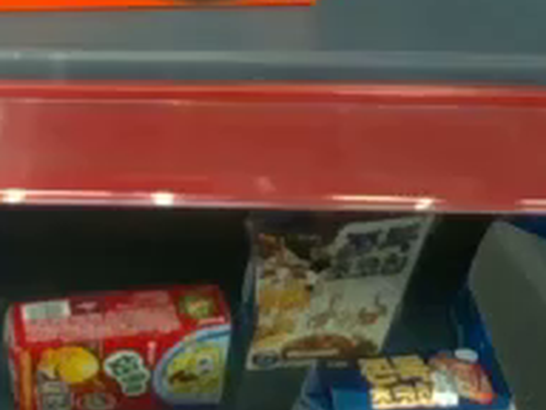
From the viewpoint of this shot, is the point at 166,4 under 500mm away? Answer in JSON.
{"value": true}
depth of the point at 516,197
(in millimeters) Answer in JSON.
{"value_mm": 324}
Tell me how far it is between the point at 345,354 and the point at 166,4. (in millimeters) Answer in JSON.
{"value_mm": 403}
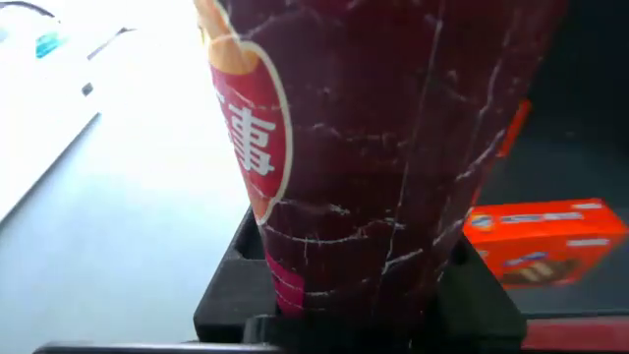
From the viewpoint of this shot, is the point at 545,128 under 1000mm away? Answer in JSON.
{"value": true}
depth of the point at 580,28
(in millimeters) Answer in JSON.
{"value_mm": 379}
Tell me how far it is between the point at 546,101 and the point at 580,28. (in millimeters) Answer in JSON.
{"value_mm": 97}
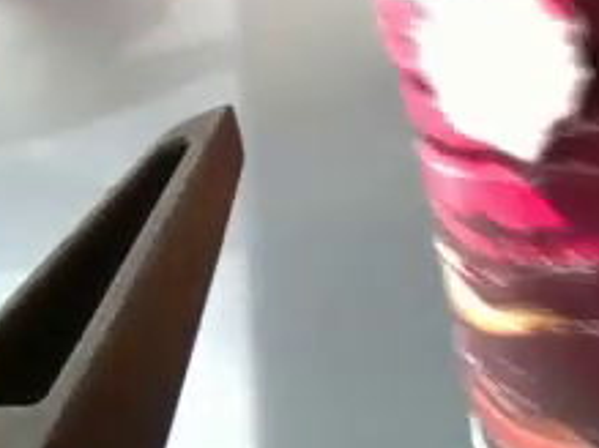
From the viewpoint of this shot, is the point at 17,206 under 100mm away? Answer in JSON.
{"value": false}
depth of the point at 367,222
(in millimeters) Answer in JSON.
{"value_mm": 228}
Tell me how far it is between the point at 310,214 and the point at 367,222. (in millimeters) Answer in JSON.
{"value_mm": 16}
